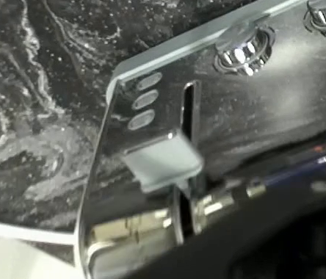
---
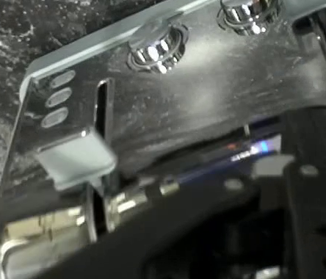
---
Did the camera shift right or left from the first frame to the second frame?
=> right
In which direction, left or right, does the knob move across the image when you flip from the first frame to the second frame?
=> left
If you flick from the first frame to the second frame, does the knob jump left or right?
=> left
